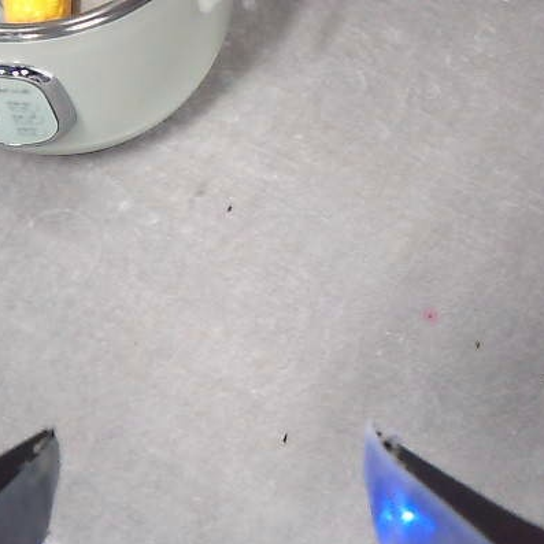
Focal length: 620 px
Prompt: Estimate how much forward motion is left before the fingertips draw even with the pot at column 114, row 84.
Response: around 0.28 meters

Prompt: the move, not forward, that aims the claw at the pot at column 114, row 84?
Response: 0.06 meters to the left / 0.07 meters up

